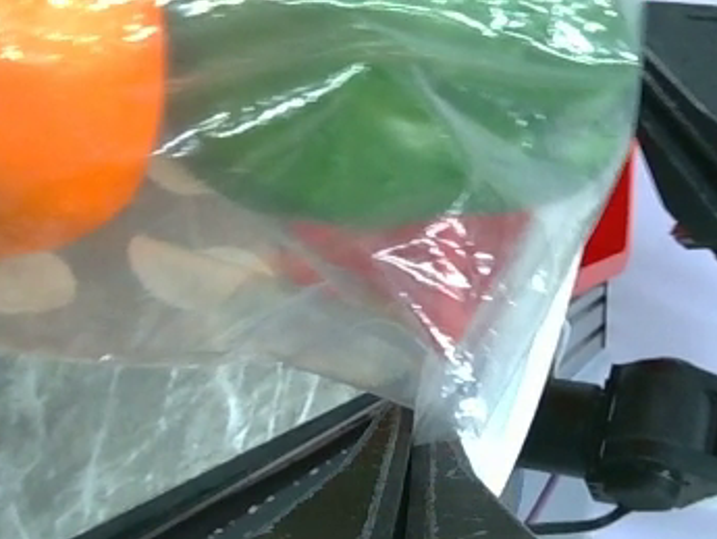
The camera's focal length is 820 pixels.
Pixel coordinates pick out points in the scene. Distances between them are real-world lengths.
How far is the spot at x=289, y=450 located from the spot at x=449, y=415?
Answer:
about 21.4 cm
How far is the spot at x=533, y=469 located from the spot at x=576, y=442?
Answer:
about 4.6 cm
How far is the spot at x=69, y=523 located from the spot at x=676, y=192?
Answer:
about 20.7 cm
Distance of the spot at x=289, y=450 from the lens?
Answer:
about 33.7 cm
